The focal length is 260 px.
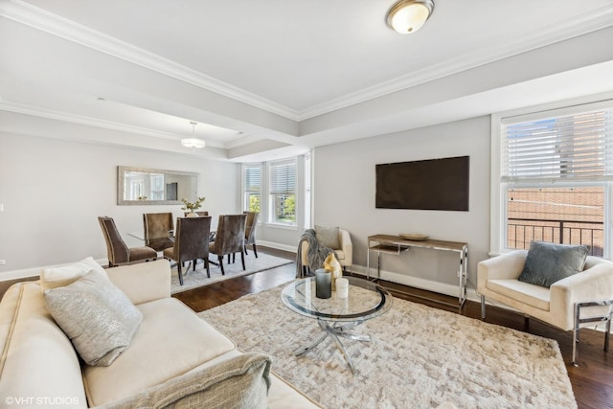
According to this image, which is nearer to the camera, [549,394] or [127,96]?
[549,394]

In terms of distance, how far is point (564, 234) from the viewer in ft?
9.34

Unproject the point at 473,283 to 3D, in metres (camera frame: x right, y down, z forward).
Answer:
(2.09, 0.98, 3.24)

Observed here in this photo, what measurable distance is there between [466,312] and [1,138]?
675 cm

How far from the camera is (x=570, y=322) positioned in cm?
199

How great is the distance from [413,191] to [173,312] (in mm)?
3246

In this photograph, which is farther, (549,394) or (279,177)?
(279,177)

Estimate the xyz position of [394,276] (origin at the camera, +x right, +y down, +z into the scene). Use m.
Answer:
(1.32, 1.08, 3.92)

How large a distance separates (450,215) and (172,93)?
3.60m

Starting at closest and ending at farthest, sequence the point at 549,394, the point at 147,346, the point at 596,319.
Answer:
the point at 147,346 → the point at 549,394 → the point at 596,319

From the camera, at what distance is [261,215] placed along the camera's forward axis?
22.8 feet

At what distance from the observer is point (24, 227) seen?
4.06 m

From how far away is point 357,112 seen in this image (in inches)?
133

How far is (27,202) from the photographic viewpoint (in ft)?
13.3

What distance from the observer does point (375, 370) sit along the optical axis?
1.90 m

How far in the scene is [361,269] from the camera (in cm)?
432

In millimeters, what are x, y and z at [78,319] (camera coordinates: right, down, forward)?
(-1114, 560, 1268)

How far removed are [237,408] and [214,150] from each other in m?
6.20

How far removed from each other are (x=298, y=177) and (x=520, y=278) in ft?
14.2

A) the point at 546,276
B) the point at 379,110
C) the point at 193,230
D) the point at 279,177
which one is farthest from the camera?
the point at 279,177

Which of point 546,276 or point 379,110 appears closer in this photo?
point 546,276

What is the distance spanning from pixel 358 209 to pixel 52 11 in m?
3.96

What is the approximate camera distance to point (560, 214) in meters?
2.85
